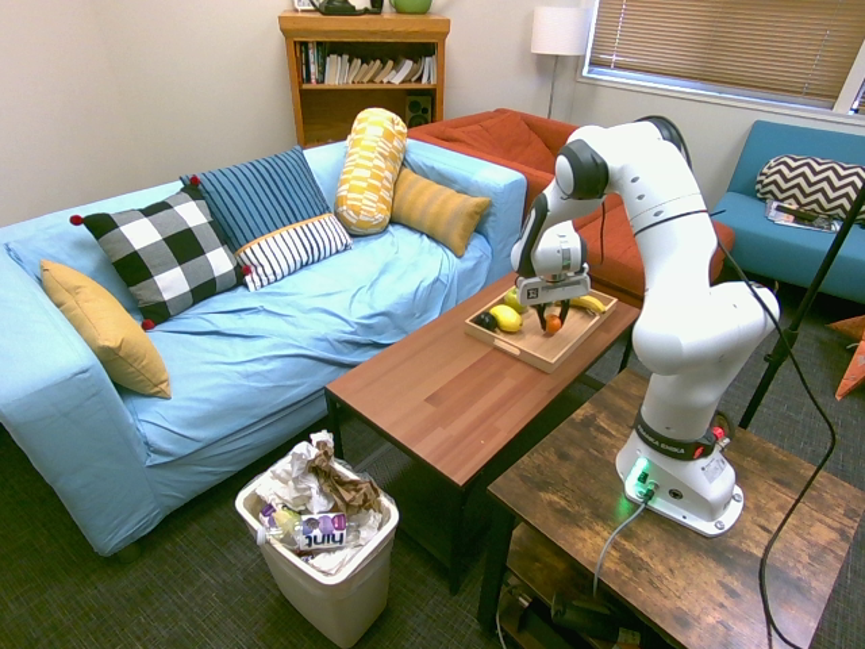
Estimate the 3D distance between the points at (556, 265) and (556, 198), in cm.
20.2
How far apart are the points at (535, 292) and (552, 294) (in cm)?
4.6
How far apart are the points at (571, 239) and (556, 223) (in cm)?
14.2
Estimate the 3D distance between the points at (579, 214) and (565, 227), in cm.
18.3
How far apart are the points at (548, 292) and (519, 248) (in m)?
0.221
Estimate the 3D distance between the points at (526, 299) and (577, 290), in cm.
14.2
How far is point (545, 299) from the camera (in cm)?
145.0
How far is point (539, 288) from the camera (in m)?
1.434
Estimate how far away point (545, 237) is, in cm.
118.5
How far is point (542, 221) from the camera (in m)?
1.146
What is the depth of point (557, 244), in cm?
126.5
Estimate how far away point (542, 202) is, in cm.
113.5
